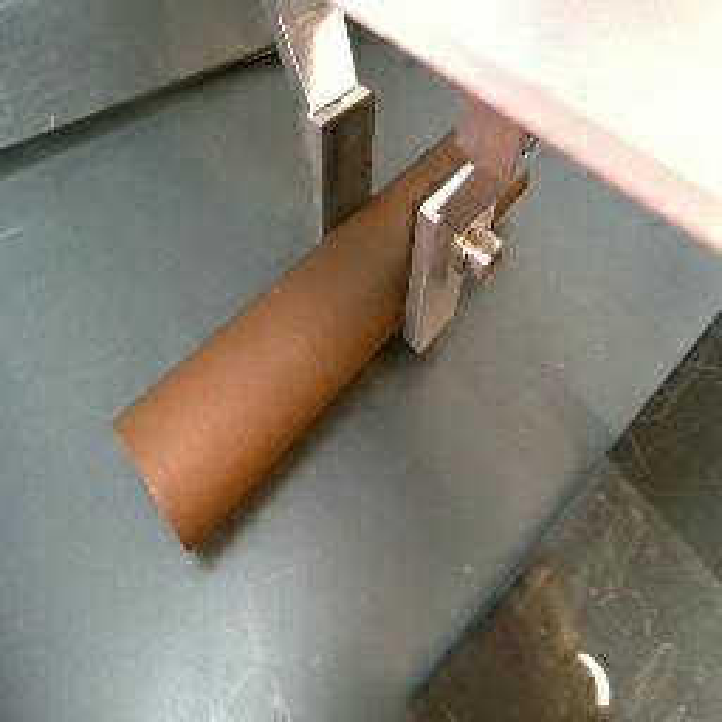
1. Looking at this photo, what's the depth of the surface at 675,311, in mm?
approx. 162 millimeters
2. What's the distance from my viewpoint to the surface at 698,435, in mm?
approx. 114 millimeters
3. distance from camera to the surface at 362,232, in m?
approx. 0.15 meters
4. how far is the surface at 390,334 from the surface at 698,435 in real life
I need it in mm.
approx. 87 millimeters
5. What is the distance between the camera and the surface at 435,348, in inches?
approx. 6 inches
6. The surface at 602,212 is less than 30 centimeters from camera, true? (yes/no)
yes
